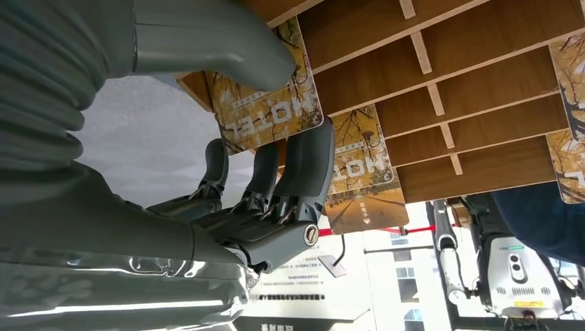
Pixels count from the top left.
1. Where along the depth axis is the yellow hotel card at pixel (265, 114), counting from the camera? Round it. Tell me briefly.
0.14 m, roughly.
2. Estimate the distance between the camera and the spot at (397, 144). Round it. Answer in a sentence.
Its depth is about 0.17 m.
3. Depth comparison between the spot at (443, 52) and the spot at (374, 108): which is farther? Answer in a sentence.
The spot at (374, 108) is further away.
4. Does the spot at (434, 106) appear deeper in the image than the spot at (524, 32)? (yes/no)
yes
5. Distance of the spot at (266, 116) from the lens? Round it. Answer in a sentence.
The spot at (266, 116) sits about 0.14 m away.
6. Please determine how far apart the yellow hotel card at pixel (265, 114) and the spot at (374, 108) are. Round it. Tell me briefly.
Around 0.06 m.
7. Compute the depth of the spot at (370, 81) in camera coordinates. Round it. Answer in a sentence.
I'd estimate 0.14 m.
